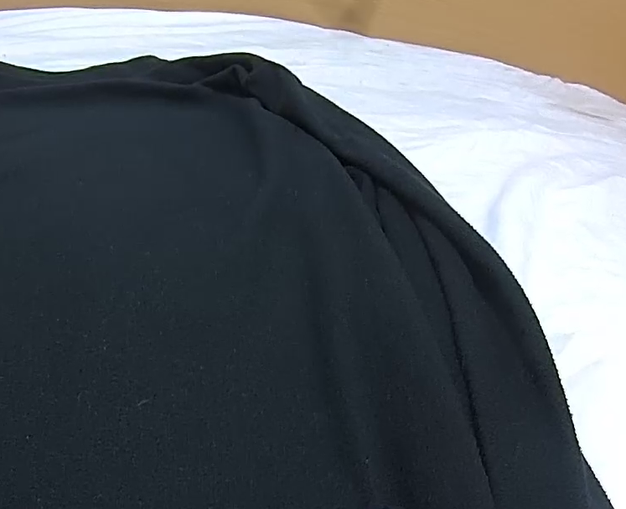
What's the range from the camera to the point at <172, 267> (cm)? 21.1
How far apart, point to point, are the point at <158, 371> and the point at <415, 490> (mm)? 81
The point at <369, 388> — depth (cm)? 18.2
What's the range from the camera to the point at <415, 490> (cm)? 15.7
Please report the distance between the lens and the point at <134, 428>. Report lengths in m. 0.160
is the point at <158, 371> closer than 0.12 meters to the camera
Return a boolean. False
